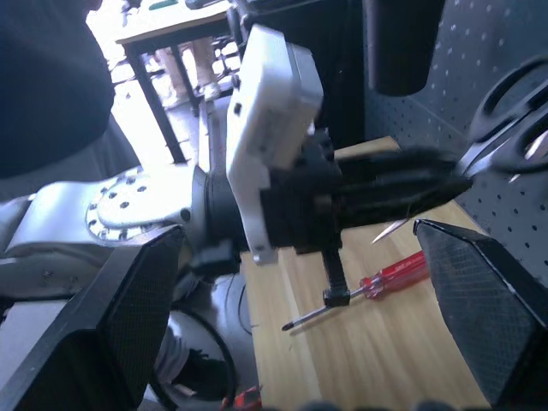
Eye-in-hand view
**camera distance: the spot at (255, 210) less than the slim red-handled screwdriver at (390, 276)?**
yes

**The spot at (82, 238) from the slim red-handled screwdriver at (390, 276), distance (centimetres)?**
29.6 centimetres

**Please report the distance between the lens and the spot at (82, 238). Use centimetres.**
17.8 centimetres

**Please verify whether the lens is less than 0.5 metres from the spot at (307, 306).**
yes

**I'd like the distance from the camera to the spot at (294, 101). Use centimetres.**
11.9 centimetres

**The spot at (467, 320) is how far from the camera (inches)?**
3.2 inches

